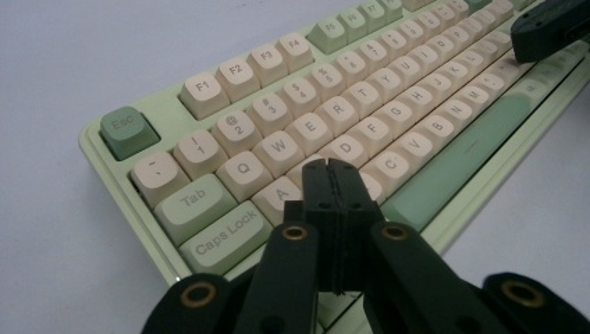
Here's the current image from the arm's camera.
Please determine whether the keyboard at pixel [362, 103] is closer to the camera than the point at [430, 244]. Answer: No.
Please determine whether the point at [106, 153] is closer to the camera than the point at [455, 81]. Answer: Yes.
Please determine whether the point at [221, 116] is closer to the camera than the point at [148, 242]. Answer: No.
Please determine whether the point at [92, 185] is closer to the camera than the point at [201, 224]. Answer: No.
